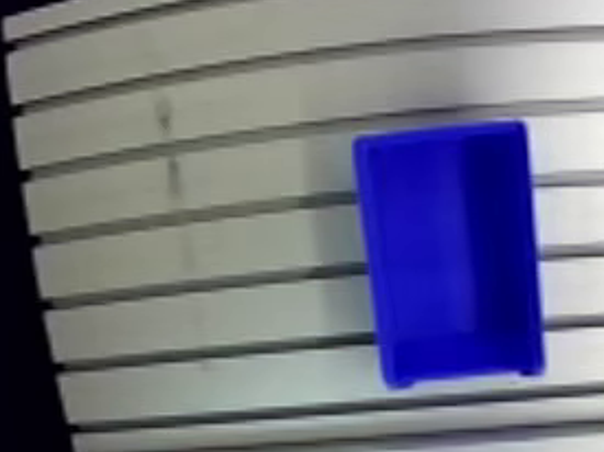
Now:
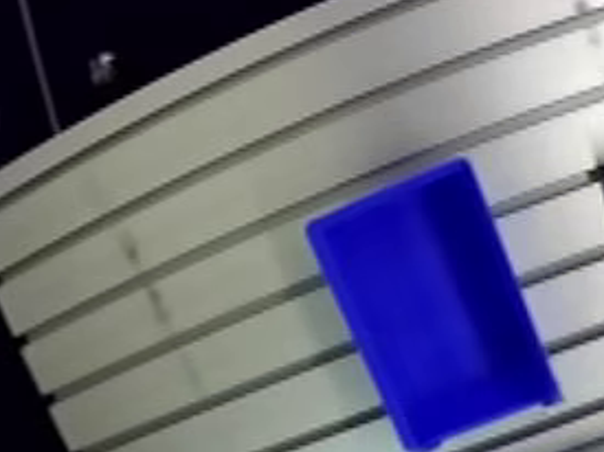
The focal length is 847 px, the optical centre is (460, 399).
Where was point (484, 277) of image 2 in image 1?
[505, 239]
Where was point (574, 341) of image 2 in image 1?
[562, 324]
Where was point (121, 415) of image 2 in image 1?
[105, 276]
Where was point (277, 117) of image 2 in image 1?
[348, 32]
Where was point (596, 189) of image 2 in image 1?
out of view
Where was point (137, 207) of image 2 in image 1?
[184, 78]
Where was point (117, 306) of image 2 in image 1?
[134, 167]
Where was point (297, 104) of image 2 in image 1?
[371, 26]
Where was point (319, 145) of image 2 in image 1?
[380, 71]
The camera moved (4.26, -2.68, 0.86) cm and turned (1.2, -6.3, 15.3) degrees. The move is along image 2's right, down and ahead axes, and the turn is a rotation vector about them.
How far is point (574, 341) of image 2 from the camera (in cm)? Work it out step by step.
In image 1: (562, 324)
Lens distortion: small
With the camera's turn undone = (562, 324) rotated by (-1.2, 6.3, -15.3) degrees = (635, 303)
Disparity in x = 635 - 574 = 61 px
Pixels from centre = 635 - 460 = 175 px
Depth = (focal length * move right - pixels from centre * move ahead) / disparity = (847 * 4.26 - 175 * 0.86) / 61 = (3608.22 - 150.5) / 61 = 3457.72 / 61 = 56.7 cm
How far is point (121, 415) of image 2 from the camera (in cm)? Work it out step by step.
In image 1: (105, 276)
Lens distortion: too large to triangulate
Estimated depth: about 59.1 cm
